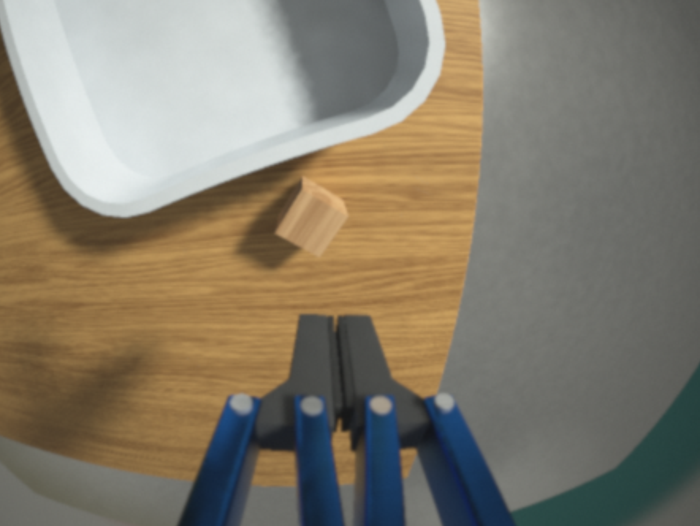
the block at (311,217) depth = 0.186 metres.
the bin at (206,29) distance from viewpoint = 0.149 metres.
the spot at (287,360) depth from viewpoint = 0.277 metres.
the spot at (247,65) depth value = 0.164 metres.
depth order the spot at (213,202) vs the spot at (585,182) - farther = The spot at (585,182).
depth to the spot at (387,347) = 0.281 metres.
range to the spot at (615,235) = 1.350 metres.
